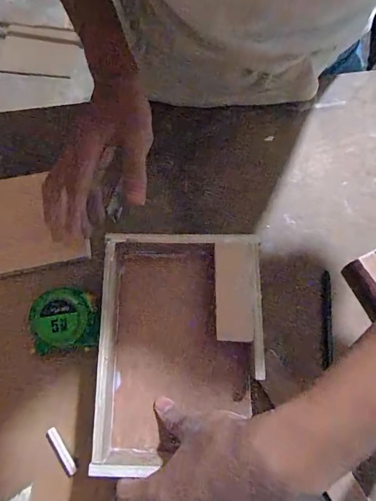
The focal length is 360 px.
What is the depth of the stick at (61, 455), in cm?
37.0
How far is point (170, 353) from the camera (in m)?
0.302
